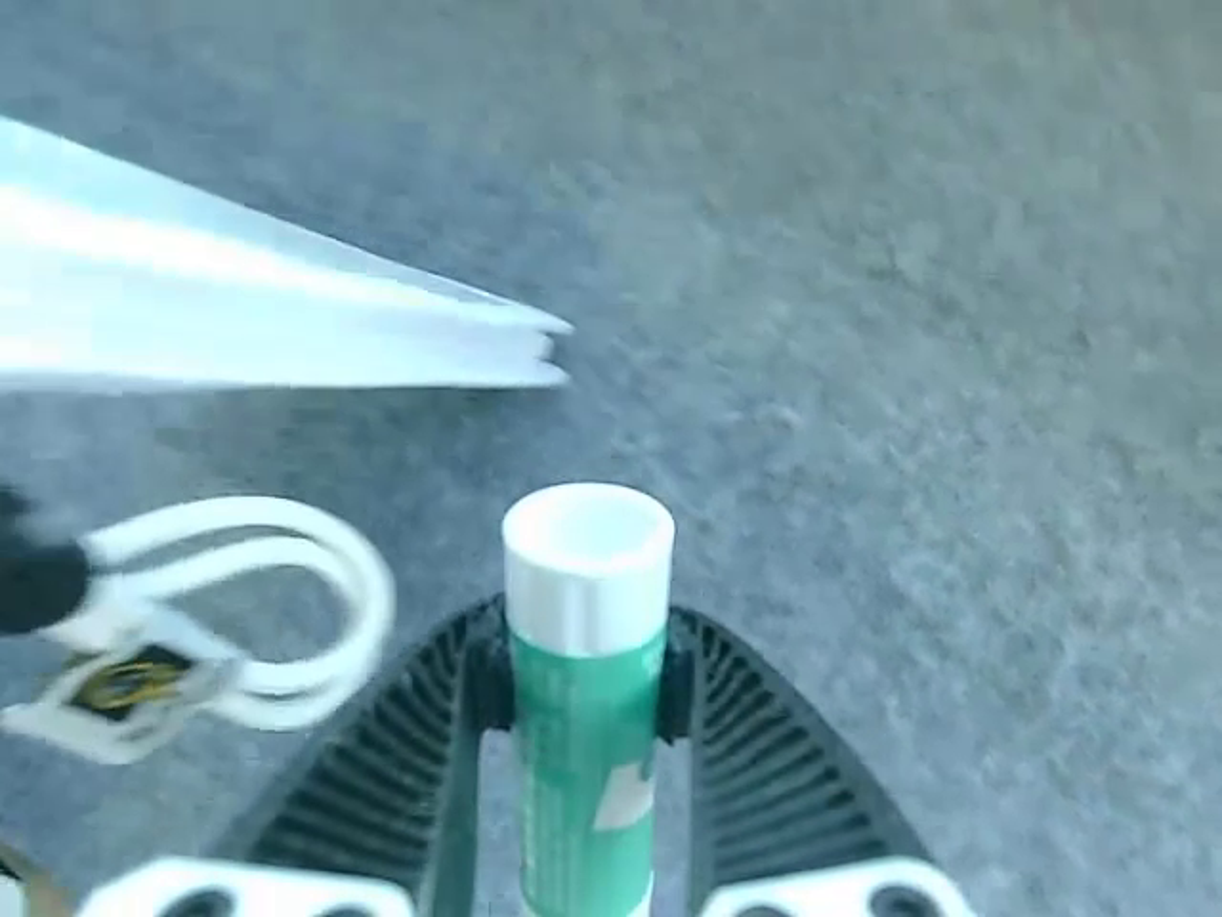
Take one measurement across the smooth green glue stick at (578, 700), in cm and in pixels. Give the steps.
True span ≈ 1.9 cm
Endpoints: (516, 700), (655, 700)
Span in the image = 655 - 516 = 139 px
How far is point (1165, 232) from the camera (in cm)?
28.6
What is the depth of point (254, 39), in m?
0.343
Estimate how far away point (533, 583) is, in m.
0.107
